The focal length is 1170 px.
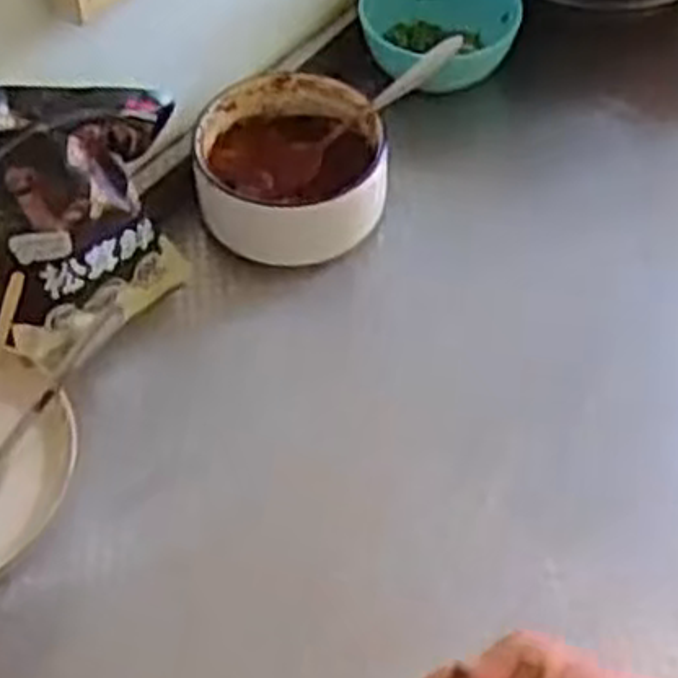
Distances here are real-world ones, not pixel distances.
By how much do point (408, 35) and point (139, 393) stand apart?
0.37 metres

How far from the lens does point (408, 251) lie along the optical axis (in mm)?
801

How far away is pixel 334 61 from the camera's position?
940mm

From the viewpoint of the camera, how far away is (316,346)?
76.1cm

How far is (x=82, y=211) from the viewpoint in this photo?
0.67 metres

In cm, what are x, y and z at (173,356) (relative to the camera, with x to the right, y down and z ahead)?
(-10.6, 1.1, 74.3)

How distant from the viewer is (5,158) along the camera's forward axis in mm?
639

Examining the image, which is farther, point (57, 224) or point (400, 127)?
point (400, 127)

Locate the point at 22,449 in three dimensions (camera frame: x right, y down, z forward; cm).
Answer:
(-17.1, 5.9, 62.3)

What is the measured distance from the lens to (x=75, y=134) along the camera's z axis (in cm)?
66.0

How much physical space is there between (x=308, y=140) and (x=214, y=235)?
0.328 feet

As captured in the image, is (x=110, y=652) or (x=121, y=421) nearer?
(x=110, y=652)

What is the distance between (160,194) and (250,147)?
72 millimetres

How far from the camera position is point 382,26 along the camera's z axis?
2.939 feet

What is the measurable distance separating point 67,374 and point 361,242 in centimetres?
22.8

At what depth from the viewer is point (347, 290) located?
0.78 meters

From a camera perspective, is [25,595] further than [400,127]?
No

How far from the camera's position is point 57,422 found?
0.62 metres

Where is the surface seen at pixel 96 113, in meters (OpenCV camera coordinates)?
(-0.140, -0.130, 0.659)

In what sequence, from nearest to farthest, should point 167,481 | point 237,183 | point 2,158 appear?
1. point 2,158
2. point 167,481
3. point 237,183

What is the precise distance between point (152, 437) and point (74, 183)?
0.541 feet

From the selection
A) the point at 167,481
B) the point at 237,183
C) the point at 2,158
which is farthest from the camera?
the point at 237,183
